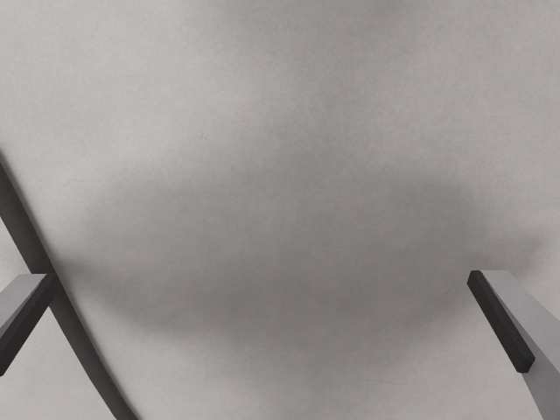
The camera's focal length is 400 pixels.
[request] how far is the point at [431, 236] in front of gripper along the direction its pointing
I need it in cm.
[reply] 1.1 centimeters
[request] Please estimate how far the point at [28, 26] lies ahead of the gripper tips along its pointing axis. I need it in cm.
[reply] 0.8 centimeters
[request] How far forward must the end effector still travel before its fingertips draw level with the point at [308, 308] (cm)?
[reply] 1.0 centimeters
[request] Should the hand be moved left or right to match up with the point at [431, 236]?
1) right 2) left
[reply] 1
